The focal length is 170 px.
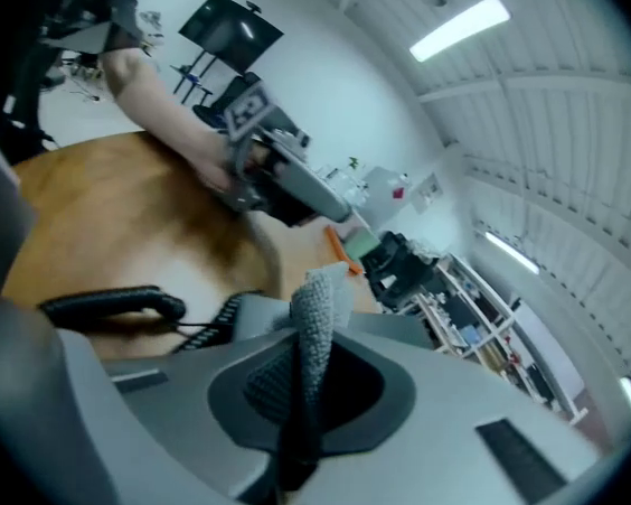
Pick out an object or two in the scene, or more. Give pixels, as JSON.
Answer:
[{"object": "handset", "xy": [111, 306]}, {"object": "cloth", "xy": [316, 312]}]

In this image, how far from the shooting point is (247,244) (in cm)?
20.1

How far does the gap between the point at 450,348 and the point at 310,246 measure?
2.54 meters

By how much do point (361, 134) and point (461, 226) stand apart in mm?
2730

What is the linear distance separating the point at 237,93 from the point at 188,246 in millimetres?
2495

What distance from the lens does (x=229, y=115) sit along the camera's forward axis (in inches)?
5.95

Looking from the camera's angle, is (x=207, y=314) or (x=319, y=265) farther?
(x=319, y=265)

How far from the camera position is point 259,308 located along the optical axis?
0.380ft

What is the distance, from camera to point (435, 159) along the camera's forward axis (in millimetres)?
2130

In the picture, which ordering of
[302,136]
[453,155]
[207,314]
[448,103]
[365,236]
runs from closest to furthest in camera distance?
1. [207,314]
2. [302,136]
3. [365,236]
4. [448,103]
5. [453,155]

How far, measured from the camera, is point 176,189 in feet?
0.50

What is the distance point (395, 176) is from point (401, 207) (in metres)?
0.46

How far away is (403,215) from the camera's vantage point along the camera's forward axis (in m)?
2.62

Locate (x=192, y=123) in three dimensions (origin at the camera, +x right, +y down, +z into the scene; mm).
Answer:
(-160, -163, 155)

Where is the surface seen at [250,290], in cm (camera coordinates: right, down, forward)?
(-6.5, 3.8, 16.0)

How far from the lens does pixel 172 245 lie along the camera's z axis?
118mm

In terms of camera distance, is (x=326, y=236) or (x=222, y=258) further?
(x=326, y=236)

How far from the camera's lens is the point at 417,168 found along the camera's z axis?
2220mm
